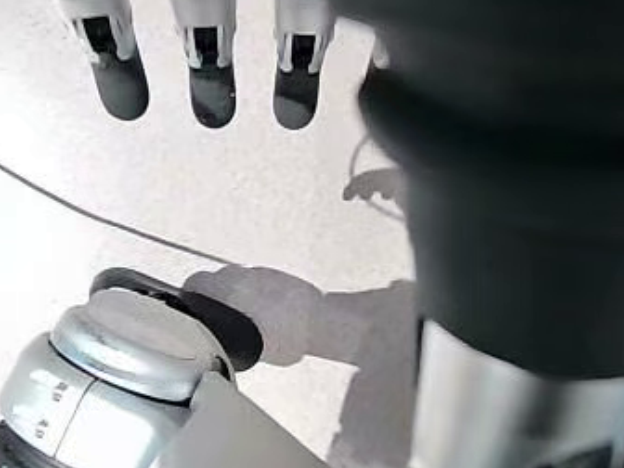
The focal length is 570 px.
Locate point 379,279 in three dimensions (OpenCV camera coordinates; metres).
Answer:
(0.076, 0.053, 0.672)

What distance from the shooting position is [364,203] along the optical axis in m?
0.67

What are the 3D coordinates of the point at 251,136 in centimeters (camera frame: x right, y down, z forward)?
(-7.0, -10.8, 63.2)

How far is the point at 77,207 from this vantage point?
0.57 metres

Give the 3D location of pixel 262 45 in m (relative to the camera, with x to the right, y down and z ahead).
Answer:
(-0.058, -0.206, 0.639)

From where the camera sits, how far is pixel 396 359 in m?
0.68

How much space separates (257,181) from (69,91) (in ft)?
0.70

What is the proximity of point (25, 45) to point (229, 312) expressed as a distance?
34.1 centimetres

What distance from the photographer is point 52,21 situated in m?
0.56

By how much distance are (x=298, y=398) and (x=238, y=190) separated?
0.25m

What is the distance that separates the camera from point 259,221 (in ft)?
2.07

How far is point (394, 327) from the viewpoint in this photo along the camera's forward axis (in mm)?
675

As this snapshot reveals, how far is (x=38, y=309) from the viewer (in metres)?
0.55

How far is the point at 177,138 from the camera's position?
0.61m

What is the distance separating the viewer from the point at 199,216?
2.003 feet
